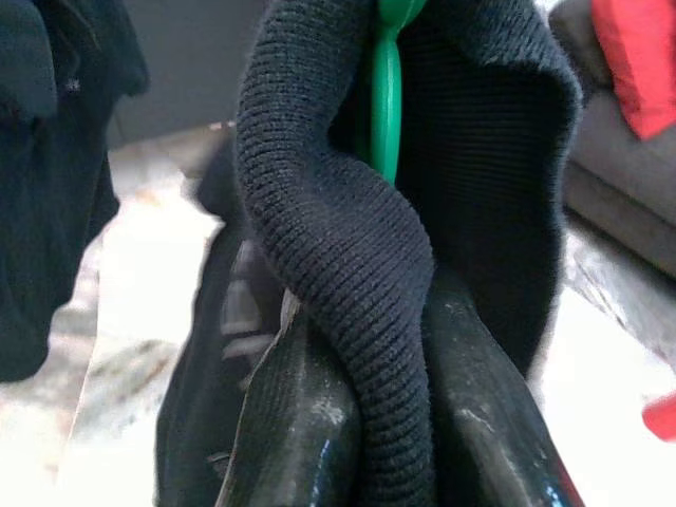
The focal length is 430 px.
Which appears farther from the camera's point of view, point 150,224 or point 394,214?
point 150,224

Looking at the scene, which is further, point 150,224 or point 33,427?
point 150,224

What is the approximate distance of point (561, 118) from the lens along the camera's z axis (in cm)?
6.9

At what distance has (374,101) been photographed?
73 mm

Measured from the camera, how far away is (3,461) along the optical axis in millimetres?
672

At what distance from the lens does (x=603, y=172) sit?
1.03 meters

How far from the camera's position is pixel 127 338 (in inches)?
32.81

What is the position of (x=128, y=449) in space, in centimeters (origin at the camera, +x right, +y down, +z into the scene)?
(-35.8, 32.6, 70.7)

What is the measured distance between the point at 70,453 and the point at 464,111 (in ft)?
2.78

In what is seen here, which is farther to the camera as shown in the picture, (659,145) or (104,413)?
(659,145)

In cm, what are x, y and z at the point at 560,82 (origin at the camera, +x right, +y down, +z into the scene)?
(3.4, -2.7, 6.6)

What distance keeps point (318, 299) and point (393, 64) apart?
0.04 meters

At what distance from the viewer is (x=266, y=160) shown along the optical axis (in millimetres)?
61

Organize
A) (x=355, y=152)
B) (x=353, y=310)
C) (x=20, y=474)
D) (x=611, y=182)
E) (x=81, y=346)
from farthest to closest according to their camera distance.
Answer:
(x=611, y=182) → (x=81, y=346) → (x=20, y=474) → (x=355, y=152) → (x=353, y=310)

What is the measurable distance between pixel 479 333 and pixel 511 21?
47 mm

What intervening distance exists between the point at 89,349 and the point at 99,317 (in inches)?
2.75

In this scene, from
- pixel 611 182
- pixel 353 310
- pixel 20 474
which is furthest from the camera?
pixel 611 182

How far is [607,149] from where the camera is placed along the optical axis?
1.00m

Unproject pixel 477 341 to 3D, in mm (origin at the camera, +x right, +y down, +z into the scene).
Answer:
(19, 13, 62)

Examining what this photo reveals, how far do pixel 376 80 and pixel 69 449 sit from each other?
846 millimetres

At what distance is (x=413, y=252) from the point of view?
6.4 centimetres

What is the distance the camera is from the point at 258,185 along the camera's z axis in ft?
0.20

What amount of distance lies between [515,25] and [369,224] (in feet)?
0.12
